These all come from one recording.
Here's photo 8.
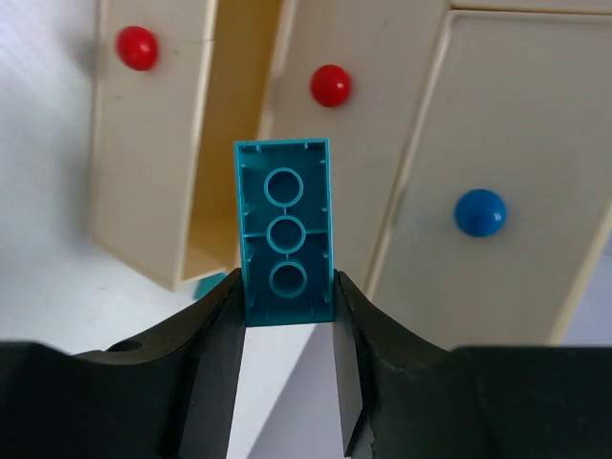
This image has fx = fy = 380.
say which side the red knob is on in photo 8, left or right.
left
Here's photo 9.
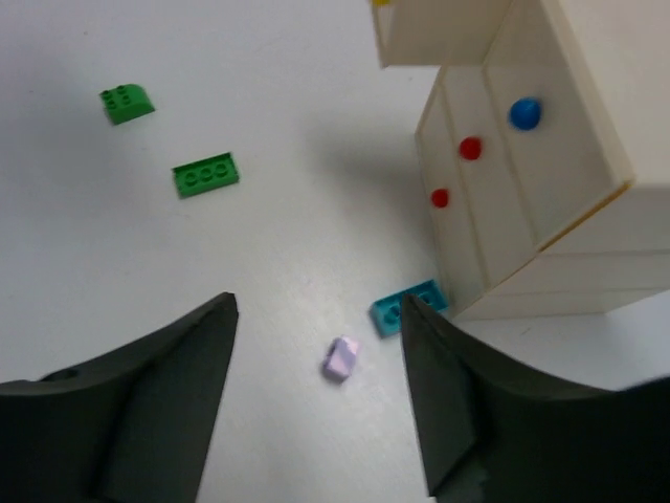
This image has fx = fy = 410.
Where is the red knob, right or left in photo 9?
right
